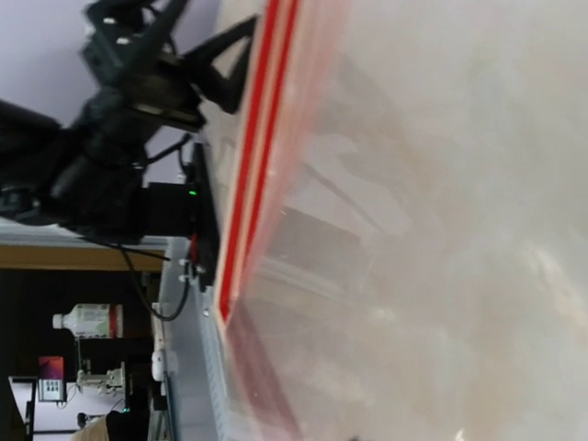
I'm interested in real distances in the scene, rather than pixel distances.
Query: Pixel (220, 205) is how far from pixel (501, 196)? No need to be exact. Use a full sentence.
Result: The direct distance between pixel (501, 196) and pixel (220, 205) works out to 0.37 m.
Query: Tell me how far into the scene pixel (548, 393) sits, measured from the camera. No need to be exact. Use a full sentence.
Result: In this image, the depth of pixel (548, 393) is roughly 0.11 m.
Query: Which one is closer to the lens, pixel (417, 408) or pixel (501, 196), in this image? Use a full sentence.
Result: Comparing how far pixel (417, 408) and pixel (501, 196) are from the camera, the nearer is pixel (501, 196).
